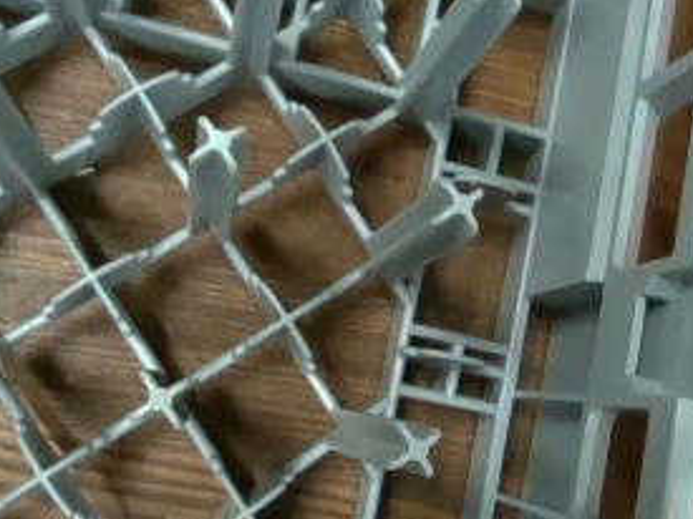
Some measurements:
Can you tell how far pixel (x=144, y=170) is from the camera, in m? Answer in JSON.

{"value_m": 0.252}

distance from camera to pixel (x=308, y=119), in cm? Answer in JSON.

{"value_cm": 23.6}

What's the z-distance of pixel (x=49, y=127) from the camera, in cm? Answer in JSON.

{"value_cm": 25.0}

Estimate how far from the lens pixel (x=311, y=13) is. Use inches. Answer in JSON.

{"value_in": 9.9}

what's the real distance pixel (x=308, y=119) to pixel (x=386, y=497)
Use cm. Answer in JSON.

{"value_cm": 11.5}

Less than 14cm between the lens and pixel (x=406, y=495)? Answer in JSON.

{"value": false}

